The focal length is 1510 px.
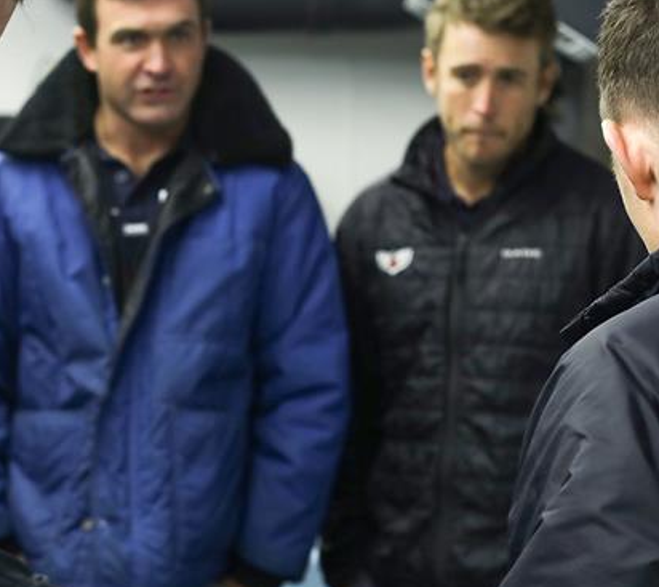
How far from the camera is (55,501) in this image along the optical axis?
2.62 metres

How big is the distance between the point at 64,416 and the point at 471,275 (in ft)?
2.54

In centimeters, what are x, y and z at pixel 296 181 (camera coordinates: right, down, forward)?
(-6, -20, 278)

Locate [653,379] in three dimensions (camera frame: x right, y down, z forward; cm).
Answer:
(23, 6, 109)

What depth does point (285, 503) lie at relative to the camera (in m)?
2.66

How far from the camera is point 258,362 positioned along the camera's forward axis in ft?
9.04

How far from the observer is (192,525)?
2.61 meters

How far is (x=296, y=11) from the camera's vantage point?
4.69 m

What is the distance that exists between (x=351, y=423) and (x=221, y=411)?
336 millimetres

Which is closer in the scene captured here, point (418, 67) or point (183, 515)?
point (183, 515)

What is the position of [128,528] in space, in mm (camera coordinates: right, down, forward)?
(-349, 408, 2597)

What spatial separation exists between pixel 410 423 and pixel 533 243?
395mm

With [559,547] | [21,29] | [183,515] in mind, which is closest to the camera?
[559,547]

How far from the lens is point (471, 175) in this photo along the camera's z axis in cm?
286

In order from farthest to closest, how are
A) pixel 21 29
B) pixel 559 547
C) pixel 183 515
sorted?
pixel 21 29 → pixel 183 515 → pixel 559 547

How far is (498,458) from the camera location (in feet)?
8.82

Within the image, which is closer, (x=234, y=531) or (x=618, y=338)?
(x=618, y=338)

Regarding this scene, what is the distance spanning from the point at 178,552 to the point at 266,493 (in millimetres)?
193

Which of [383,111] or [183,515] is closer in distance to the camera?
[183,515]

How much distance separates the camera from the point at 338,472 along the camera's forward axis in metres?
2.85

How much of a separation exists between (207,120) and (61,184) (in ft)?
0.95

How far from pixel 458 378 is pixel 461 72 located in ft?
1.85

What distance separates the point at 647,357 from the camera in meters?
1.10
